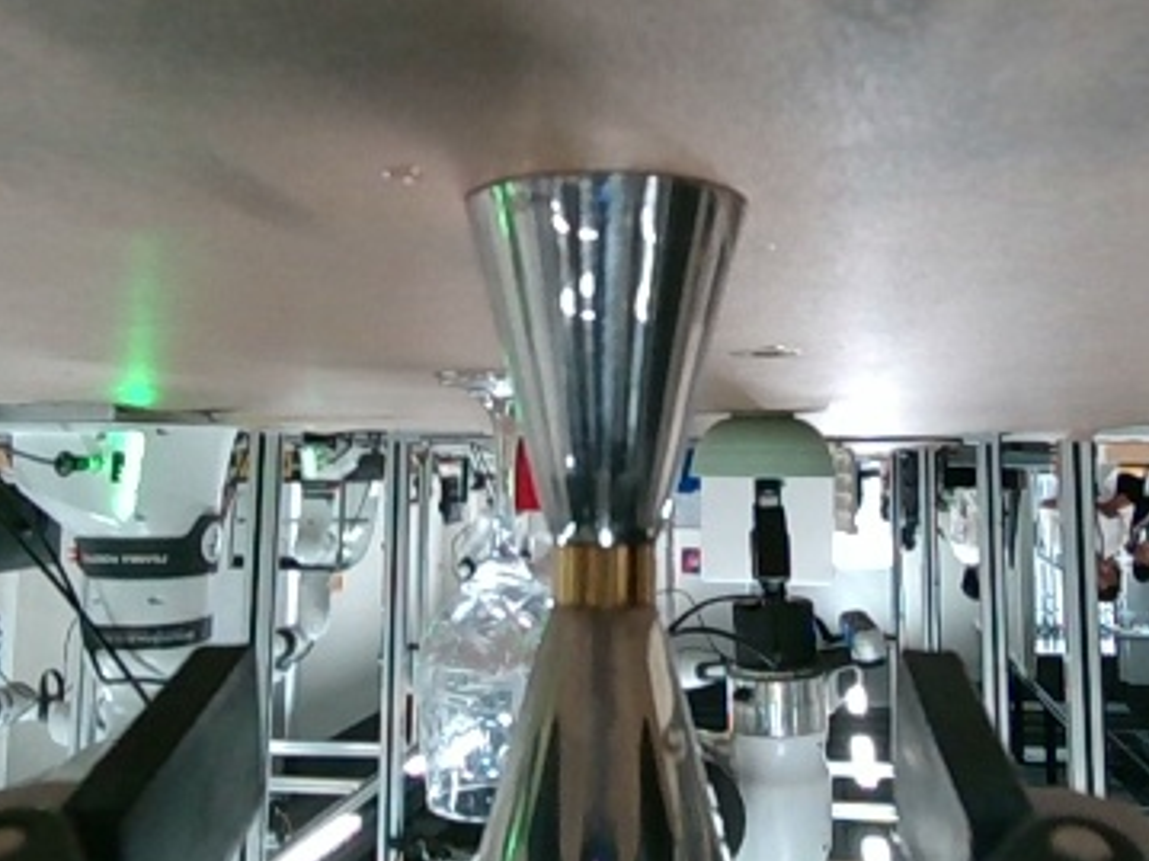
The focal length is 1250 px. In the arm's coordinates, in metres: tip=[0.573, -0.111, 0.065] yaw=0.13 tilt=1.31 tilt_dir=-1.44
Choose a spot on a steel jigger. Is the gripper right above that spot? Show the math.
Steel jigger: pixel (603, 449)
Where the gripper would land: (574, 582)
Gap right in the picture: about 0.004 m
Gap up in the picture: about 0.001 m
Picture right, in the arm's axes = (cos(yaw), sin(yaw)) = (cos(0.13), sin(0.13)) = (0.992, 0.130)
Picture up, in the arm's axes = (-sin(yaw), cos(yaw)) = (-0.130, 0.992)
Move = gap right * picture right + gap up * picture up = 0.004 * (0.992, 0.130) + 0.001 * (-0.130, 0.992) = (0.004, 0.002) m
Target = tip + move = (0.573, -0.111) + (0.004, 0.002) = (0.577, -0.109) m
Distance to move = sqrt(0.004^2 + 0.002^2) = 0.004 m
Lined up (within 0.02 m)? 0.004 < 0.02, so yes
